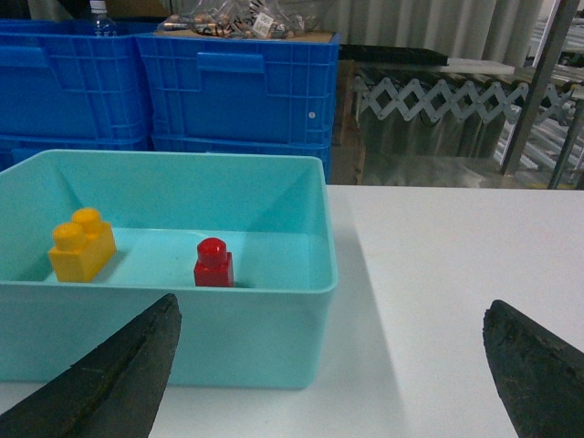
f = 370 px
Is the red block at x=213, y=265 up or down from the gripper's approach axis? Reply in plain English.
In the tool frame, pointing straight at the red block at x=213, y=265 requires the gripper to move down.
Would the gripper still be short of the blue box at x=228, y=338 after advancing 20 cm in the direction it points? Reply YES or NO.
NO.
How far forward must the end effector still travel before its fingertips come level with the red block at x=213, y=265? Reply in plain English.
In the pointing direction, the distance still to close between the jaws and the red block at x=213, y=265 is 7 in.
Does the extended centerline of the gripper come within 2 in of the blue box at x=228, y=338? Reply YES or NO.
NO.
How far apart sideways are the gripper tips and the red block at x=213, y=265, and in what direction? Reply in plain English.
Compared with the fingertips, the red block at x=213, y=265 sits off to the side by 3 in left.
